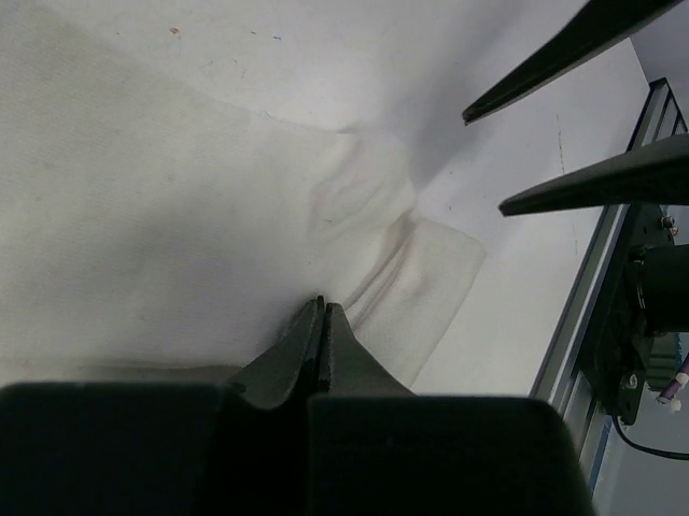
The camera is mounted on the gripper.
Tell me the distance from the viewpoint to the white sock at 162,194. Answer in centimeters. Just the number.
12.8
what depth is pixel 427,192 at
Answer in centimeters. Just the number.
20.3
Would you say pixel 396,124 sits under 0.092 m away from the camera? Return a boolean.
false
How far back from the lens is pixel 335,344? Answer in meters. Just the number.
0.100
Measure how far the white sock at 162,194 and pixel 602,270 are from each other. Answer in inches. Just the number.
11.9
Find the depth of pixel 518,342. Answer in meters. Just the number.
0.232
